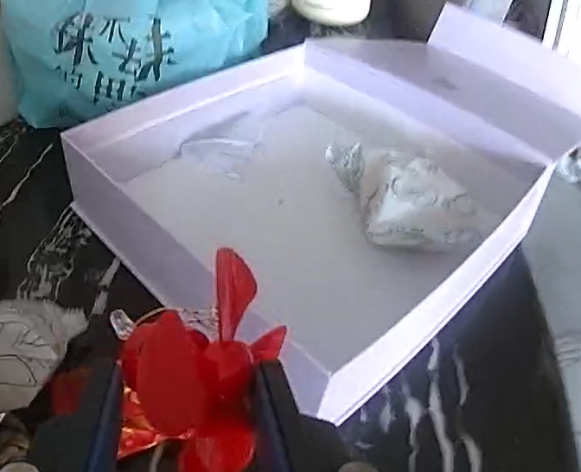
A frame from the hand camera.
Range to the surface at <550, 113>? It's 440 millimetres away.
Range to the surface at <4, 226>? It's 322 millimetres away.
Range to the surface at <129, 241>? It's 287 millimetres away.
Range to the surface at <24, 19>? It's 319 millimetres away.
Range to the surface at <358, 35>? It's 606 millimetres away.
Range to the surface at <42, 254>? It's 306 millimetres away.
